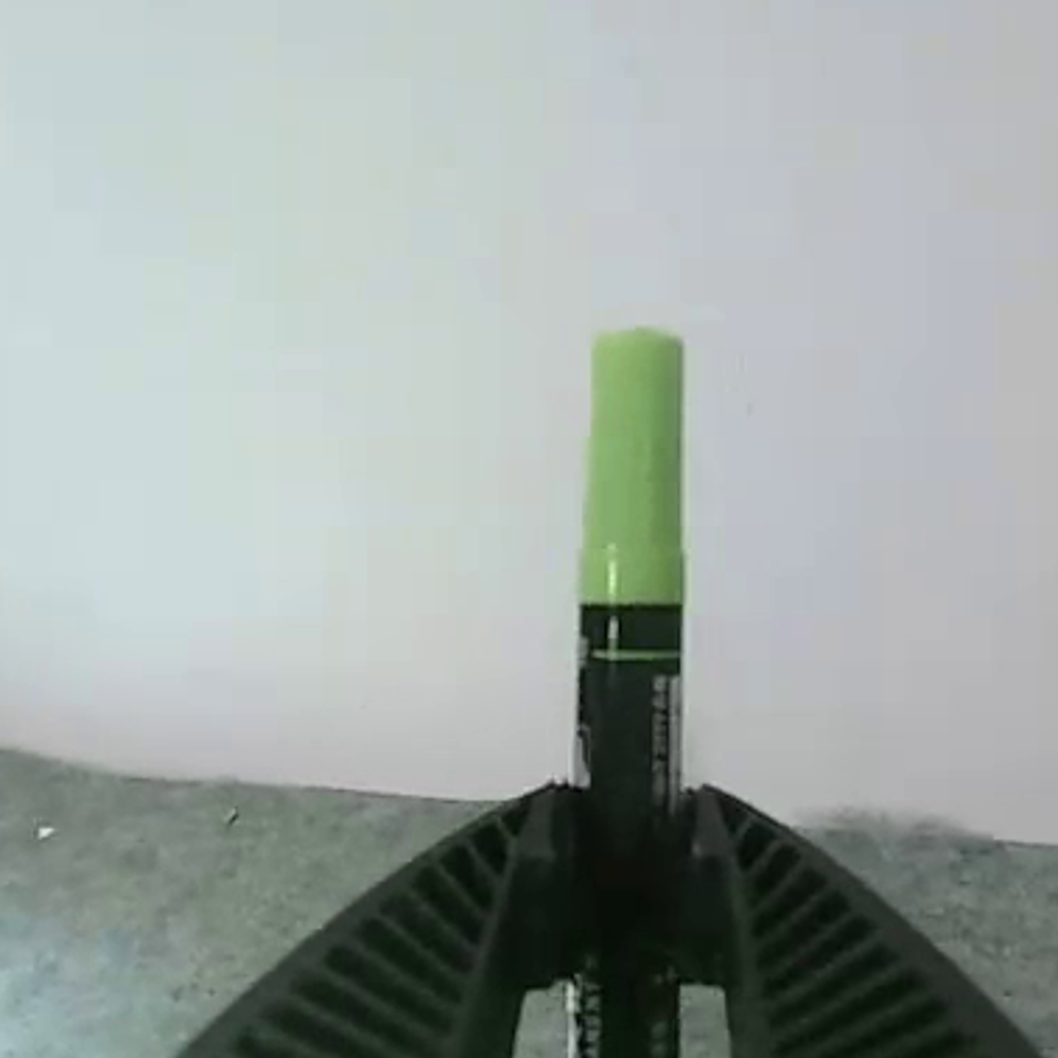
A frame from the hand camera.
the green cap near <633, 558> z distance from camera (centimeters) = 13
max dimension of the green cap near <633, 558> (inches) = 1
